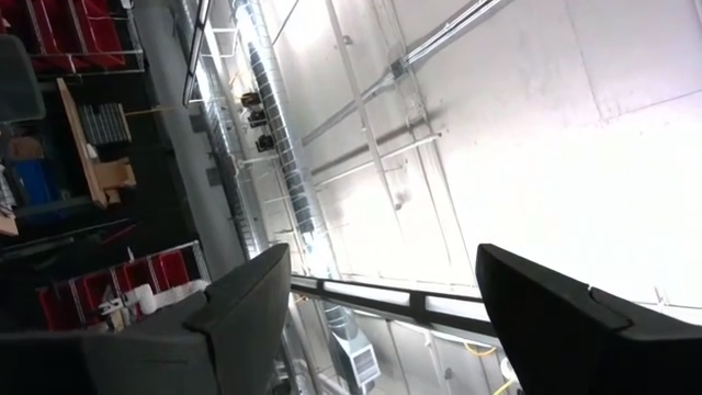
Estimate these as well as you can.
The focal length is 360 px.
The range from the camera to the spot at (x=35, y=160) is 3.51 m.
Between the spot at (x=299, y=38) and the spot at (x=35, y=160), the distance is 2.91 m.
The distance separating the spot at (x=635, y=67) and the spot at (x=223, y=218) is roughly 4.57 m.
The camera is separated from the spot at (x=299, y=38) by 3.59 m.
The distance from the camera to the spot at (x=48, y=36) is 3.79 m.
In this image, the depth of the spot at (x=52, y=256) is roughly 3.28 m.
